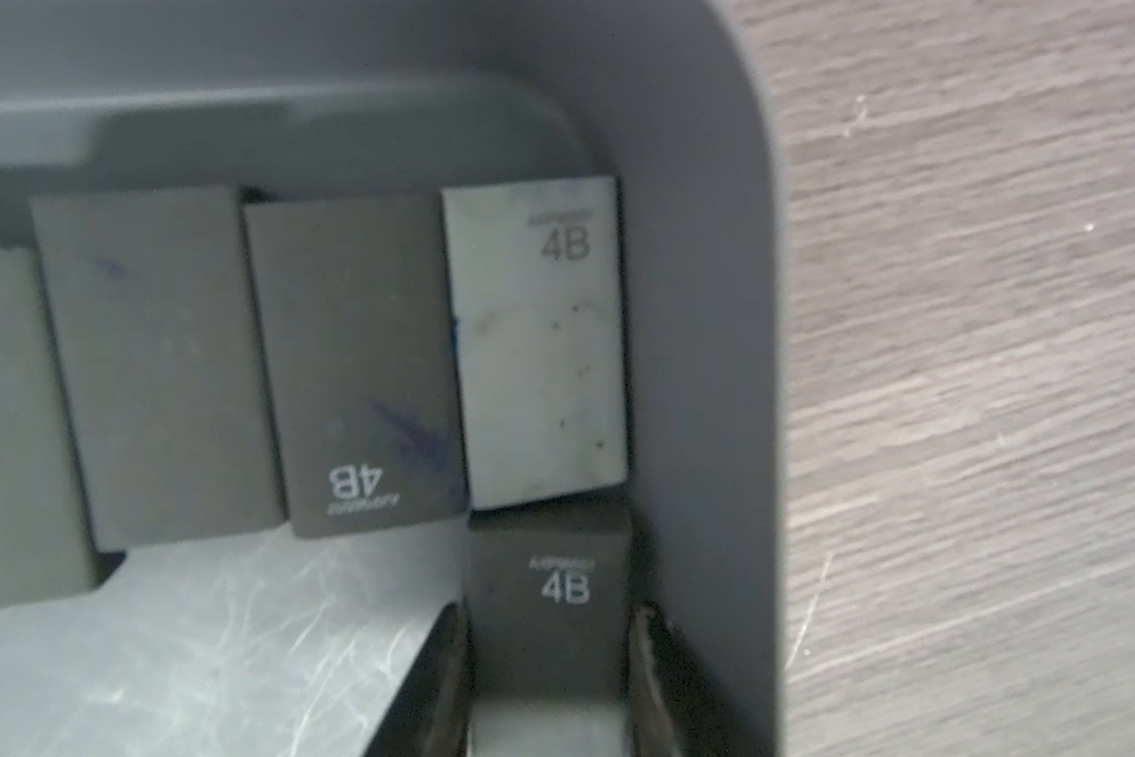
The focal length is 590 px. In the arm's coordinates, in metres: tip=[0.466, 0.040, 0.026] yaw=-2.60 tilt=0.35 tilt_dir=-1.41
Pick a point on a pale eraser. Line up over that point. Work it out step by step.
Pale eraser: at (537, 330)
Spot straight below the gripper: (568, 629)
Offset right in the picture ≈ -0.004 m
Offset up in the picture ≈ 0.047 m
Picture right, in the arm's axes = (cos(yaw), sin(yaw)) = (cos(-2.60), sin(-2.60)) = (-0.857, -0.516)
Picture up, in the arm's axes = (-sin(yaw), cos(yaw)) = (0.516, -0.857)
Move = offset right * picture right + offset up * picture up = -0.004 * (-0.857, -0.516) + 0.047 * (0.516, -0.857) = (0.028, -0.038) m
Target = tip + move = (0.466, 0.040) + (0.028, -0.038) = (0.494, 0.002) m
Distance to move = sqrt(0.028^2 + (-0.038)^2) = 0.047 m
Lined up already (within 0.02 m)? 0.047 >= 0.02, so no
